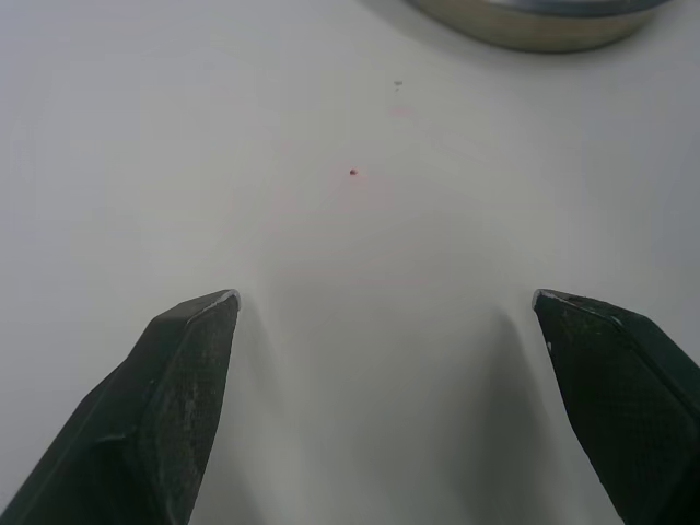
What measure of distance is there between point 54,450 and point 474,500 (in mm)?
80

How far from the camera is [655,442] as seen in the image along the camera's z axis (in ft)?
0.21

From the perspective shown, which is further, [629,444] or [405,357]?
[405,357]

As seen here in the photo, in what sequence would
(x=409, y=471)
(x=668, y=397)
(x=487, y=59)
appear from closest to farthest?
1. (x=668, y=397)
2. (x=409, y=471)
3. (x=487, y=59)

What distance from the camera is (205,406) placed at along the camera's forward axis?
77mm

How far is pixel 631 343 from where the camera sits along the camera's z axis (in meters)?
0.07

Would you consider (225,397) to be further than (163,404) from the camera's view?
Yes

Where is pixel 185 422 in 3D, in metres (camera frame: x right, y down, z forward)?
(-0.026, 0.025, 0.067)

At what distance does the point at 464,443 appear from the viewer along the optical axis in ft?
0.32

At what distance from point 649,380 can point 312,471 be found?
2.65 inches

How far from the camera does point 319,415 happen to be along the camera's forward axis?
0.10m

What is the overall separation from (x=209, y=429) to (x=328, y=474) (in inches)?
1.21

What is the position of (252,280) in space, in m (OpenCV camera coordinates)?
(-0.025, 0.005, 0.109)

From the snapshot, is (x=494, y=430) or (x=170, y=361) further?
(x=494, y=430)

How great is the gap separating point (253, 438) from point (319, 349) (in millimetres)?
25

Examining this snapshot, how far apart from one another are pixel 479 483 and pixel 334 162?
0.295 ft

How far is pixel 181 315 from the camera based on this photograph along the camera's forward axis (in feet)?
0.24

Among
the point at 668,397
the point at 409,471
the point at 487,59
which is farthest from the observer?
the point at 487,59

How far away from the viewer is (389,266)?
0.372ft

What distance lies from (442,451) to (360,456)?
0.02 m

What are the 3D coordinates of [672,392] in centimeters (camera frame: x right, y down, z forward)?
(4.5, 1.8, 6.0)

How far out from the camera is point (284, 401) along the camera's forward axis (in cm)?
9.9

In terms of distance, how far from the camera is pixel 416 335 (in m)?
0.11
